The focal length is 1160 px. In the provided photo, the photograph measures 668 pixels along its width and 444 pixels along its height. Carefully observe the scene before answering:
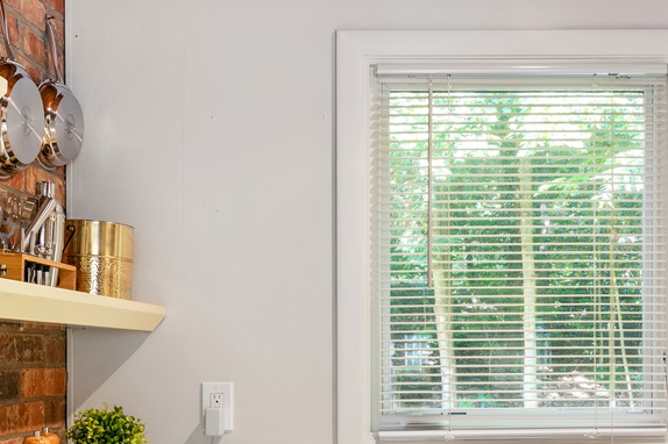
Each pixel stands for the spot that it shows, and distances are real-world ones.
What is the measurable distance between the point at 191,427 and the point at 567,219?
1048mm

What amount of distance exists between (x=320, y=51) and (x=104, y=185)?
0.63 m

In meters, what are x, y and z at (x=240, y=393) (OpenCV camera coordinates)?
(-0.22, 0.42, 2.88)

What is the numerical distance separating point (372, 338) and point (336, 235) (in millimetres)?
274

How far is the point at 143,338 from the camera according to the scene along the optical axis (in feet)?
9.53

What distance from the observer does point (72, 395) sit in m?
2.91

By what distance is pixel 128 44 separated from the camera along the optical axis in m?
2.95

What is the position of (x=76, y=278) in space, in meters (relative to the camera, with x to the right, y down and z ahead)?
(-0.57, 0.12, 2.66)

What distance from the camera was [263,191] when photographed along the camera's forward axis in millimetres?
2903

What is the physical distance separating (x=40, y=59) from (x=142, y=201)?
16.4 inches

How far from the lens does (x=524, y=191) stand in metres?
2.87

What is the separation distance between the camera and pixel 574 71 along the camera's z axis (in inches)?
112

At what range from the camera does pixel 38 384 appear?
2.71m

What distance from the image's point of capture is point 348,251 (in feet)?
9.37

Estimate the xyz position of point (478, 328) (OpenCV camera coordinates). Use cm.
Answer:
(36, 26, 287)

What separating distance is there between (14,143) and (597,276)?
4.58ft

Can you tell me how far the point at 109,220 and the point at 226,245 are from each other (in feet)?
0.98

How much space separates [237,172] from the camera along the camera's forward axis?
9.55 ft
